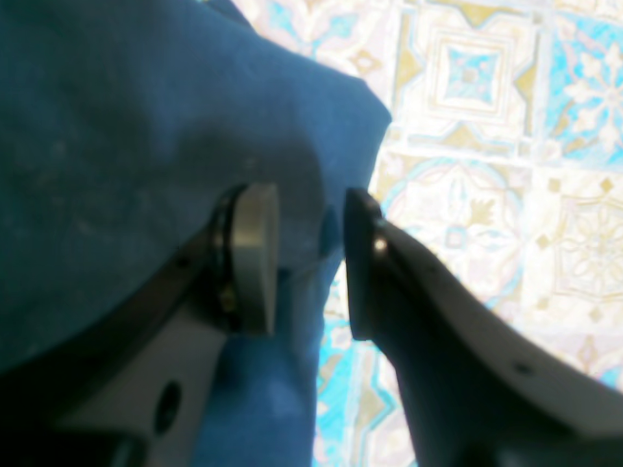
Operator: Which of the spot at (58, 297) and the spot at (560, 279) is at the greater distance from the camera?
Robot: the spot at (560, 279)
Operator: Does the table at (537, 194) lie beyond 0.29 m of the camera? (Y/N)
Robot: N
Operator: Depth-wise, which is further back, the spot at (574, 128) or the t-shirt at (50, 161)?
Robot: the spot at (574, 128)
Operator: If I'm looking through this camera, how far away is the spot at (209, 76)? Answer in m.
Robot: ~0.146 m
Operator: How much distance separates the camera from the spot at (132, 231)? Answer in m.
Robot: ~0.142 m
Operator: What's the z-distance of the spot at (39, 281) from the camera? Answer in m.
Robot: ~0.135 m
